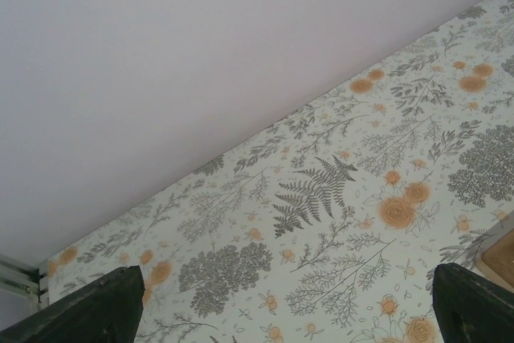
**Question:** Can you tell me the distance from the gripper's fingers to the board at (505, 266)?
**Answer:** 0.32 metres

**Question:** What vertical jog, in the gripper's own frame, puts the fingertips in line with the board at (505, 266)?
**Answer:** down: 0.15 metres

